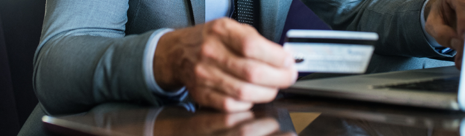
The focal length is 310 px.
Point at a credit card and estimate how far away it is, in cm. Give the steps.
Location: (331, 51)
Edges: (284, 48), (372, 51)
Size in the image = √((372 - 284)² + (51 - 48)²) = 88 px
True size ≈ 8.3 cm
Depth = focal length × true size / size in the image = 310 × 8.3 / 88 = 29.2 cm
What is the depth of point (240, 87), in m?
0.17
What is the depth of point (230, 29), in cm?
16.2
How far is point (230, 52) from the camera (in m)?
0.17
